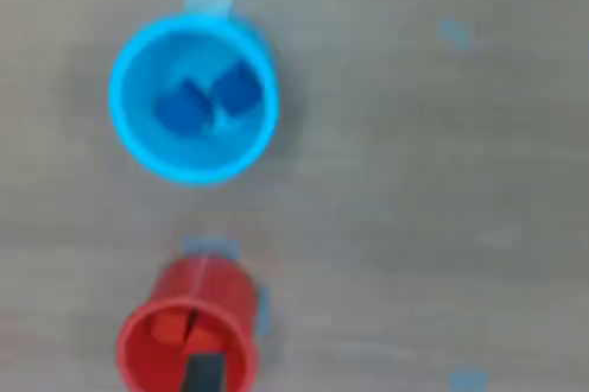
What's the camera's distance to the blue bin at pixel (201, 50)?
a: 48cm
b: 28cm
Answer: a
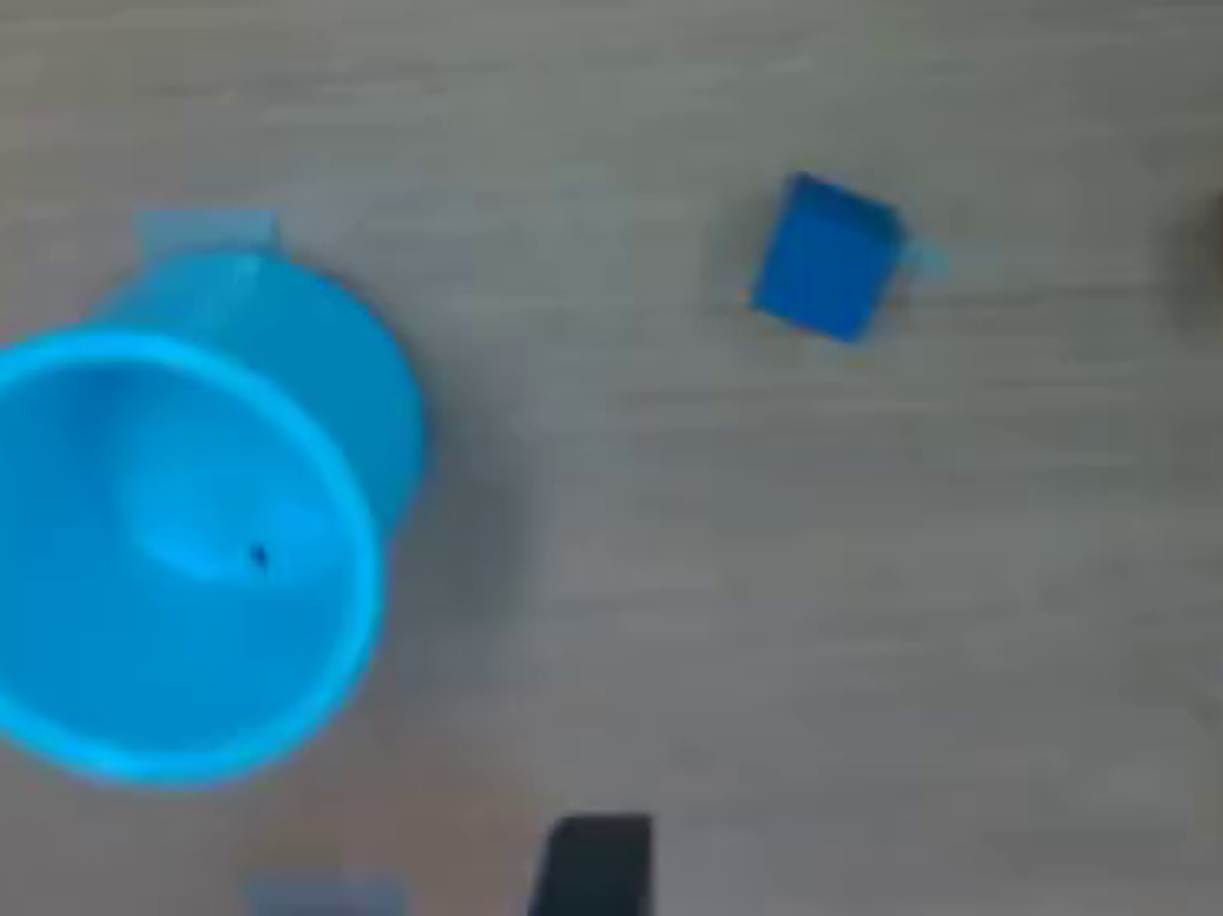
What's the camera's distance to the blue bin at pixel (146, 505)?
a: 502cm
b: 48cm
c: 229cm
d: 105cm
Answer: b
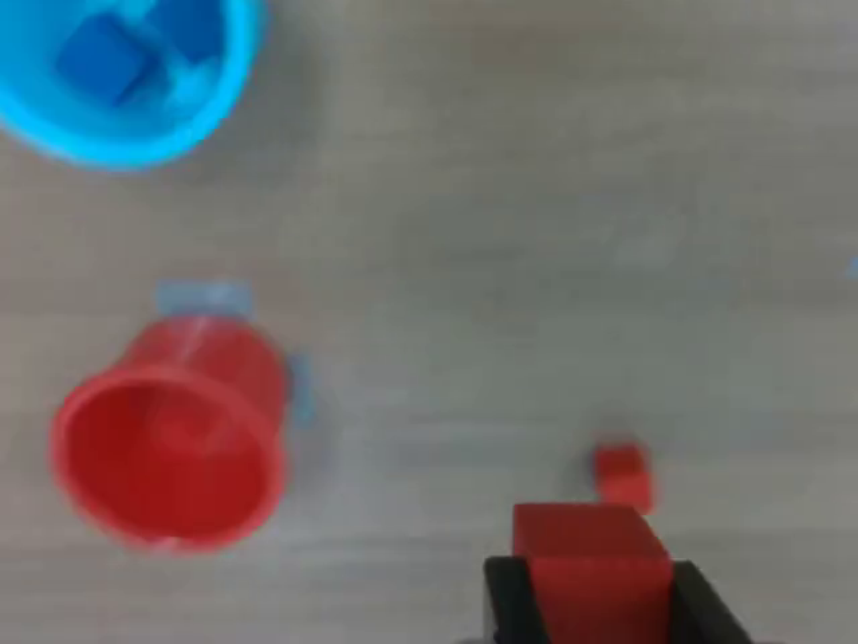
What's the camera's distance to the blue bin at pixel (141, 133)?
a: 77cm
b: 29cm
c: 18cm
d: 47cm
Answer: b
